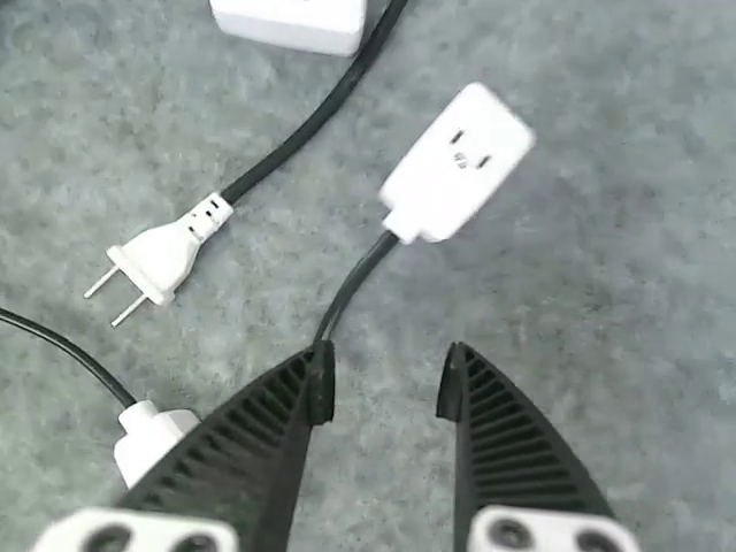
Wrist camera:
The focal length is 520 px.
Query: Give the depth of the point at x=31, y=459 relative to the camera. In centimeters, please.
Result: 16.5 cm
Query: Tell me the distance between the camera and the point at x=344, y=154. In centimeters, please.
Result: 18.9 cm
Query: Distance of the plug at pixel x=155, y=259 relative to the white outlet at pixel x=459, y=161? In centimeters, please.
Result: 10.3 cm
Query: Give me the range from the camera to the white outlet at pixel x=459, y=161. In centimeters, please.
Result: 17.3 cm
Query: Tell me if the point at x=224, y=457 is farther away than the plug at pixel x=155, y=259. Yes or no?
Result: no
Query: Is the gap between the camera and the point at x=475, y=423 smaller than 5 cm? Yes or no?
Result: no
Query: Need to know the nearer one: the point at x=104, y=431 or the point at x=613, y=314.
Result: the point at x=104, y=431
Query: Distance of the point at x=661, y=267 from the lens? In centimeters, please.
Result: 20.4 cm
